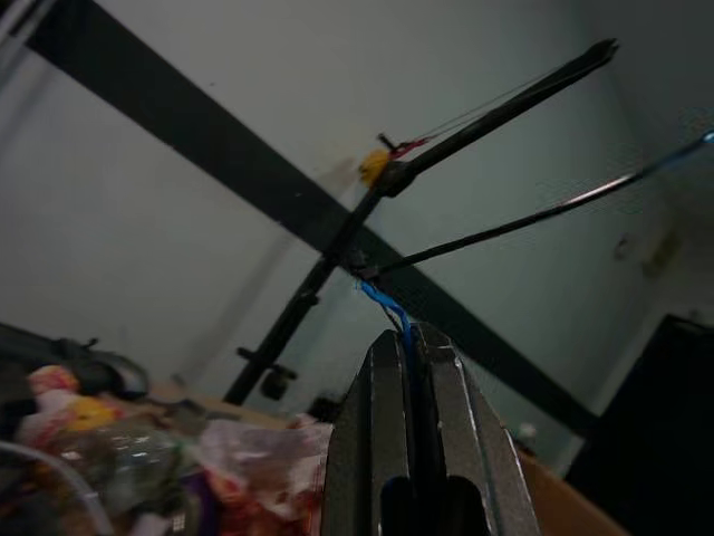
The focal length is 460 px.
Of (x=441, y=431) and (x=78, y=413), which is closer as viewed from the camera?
(x=441, y=431)

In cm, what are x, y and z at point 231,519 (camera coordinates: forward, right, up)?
(33.2, -9.9, -18.7)

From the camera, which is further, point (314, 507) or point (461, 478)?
point (314, 507)

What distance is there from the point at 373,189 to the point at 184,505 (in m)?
1.198

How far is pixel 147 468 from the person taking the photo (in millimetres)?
352

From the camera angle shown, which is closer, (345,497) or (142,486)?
(345,497)

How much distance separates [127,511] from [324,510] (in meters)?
0.368

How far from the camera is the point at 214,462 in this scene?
0.362 m

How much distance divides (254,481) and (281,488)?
2.5 cm

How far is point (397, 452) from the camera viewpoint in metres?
0.070

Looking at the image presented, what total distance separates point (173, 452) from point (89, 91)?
43.82 inches

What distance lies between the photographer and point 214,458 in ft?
1.200

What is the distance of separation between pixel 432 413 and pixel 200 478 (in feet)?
1.134

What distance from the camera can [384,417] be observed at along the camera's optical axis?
77 mm

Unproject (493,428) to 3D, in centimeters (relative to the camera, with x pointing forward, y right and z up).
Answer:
(7.4, 2.2, -2.6)

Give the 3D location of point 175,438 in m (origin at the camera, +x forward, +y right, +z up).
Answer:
(0.379, -0.161, -0.144)

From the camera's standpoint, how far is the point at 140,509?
353 millimetres

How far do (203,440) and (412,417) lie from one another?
352mm

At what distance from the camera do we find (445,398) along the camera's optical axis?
0.256ft

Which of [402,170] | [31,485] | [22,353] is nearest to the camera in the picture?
[31,485]

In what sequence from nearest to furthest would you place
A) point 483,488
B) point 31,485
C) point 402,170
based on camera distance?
1. point 483,488
2. point 31,485
3. point 402,170

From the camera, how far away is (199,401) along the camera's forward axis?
575 millimetres

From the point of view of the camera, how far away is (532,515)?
2.44 inches
